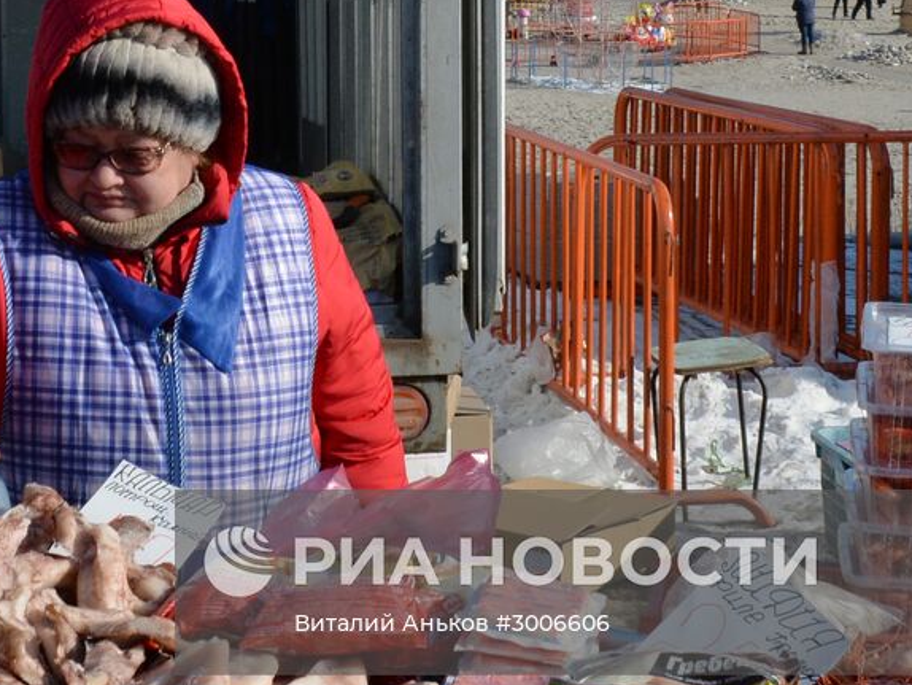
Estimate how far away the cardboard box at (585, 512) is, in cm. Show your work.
Edges: (497, 516), (675, 515)
Actual span: about 33.2 cm
Apparent span = sqrt((675 - 497)^2 + (516 - 515)^2) = 178 px
Focal length: about 2010 px
Distance = focal length * actual span / apparent span = 2010 * 33.2 / 178 = 374.9 cm
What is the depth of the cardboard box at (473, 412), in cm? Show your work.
Edges: (460, 378), (456, 457)
Actual span: about 23.3 cm
Apparent span = sqrt((460 - 456)^2 + (457 - 378)^2) = 79 px
Distance = focal length * actual span / apparent span = 2010 * 23.3 / 79 = 592.8 cm
